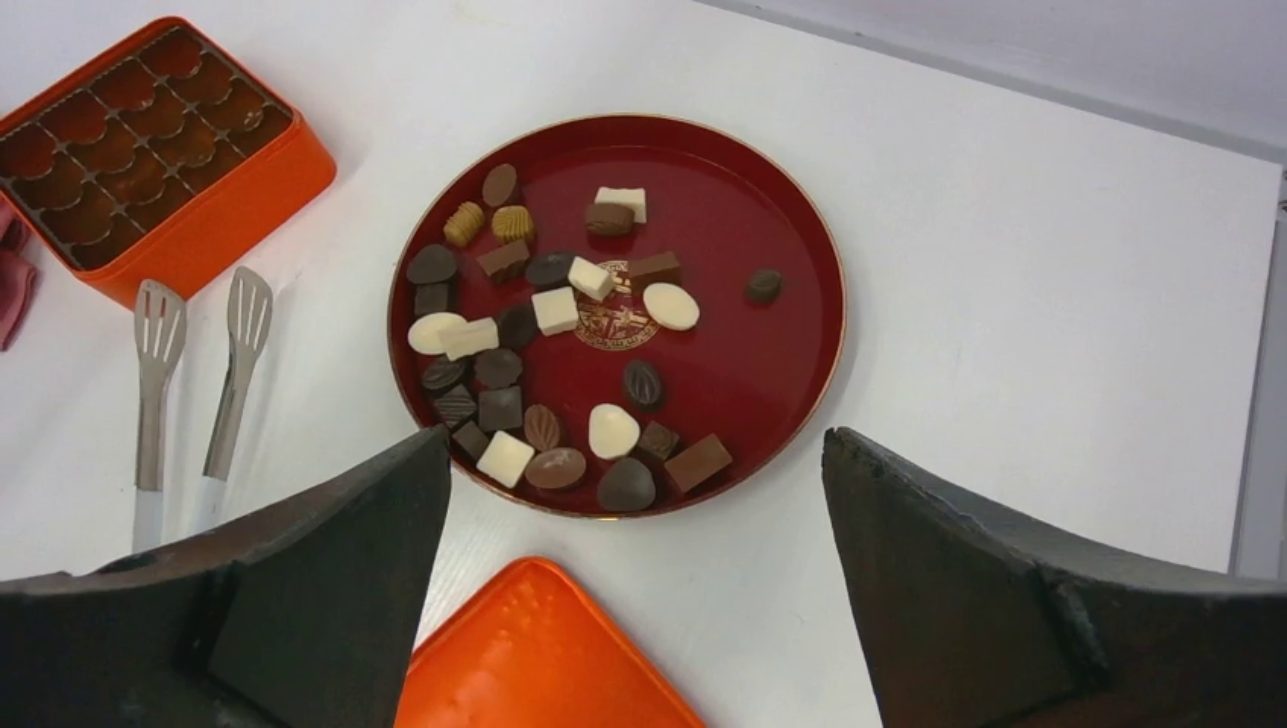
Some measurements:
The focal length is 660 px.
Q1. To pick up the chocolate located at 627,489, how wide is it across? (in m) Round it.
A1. About 0.03 metres, judging by the image.

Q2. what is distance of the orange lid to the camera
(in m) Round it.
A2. Maybe 0.37 metres.

